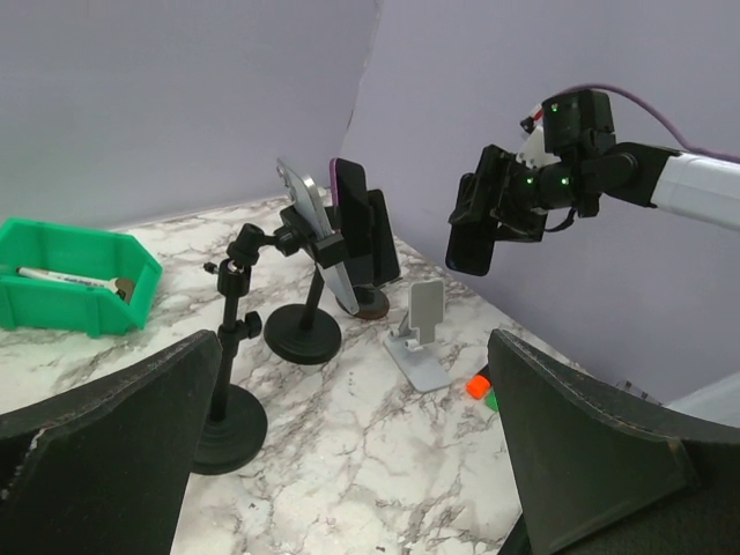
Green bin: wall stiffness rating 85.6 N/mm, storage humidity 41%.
What's the depth to the table at x=348, y=464? A rough figure will do.
Answer: 520 millimetres
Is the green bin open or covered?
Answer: The green bin is open at the top.
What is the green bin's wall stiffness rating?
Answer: The green bin's wall stiffness rating is 85.6 N/mm.
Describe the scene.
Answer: A white, marble-patterned surface holds several stands, some with phone-like devices mounted on them, and a green bin with a brush-like object inside. A robot arm with a black gripper and a purple cable reaches in from the right, holding a dark, flat object. Two dark gripper fingers frame the bottom of the view, and the walls behind are plain and greyish-lilac.
